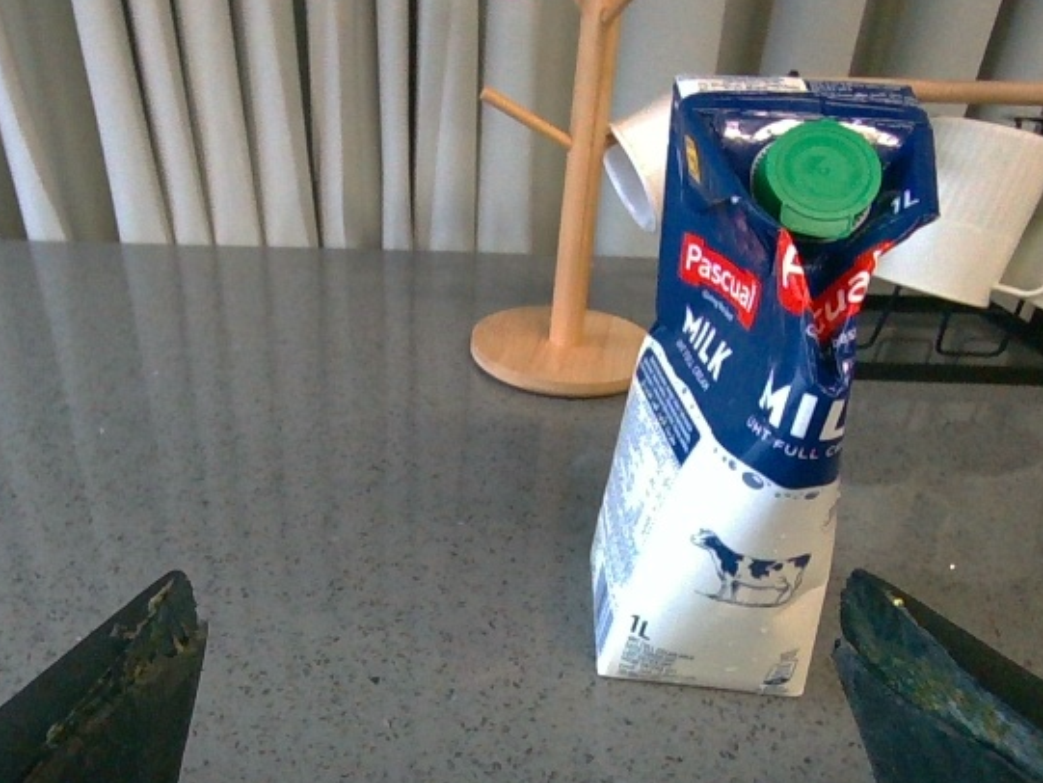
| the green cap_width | 3cm |
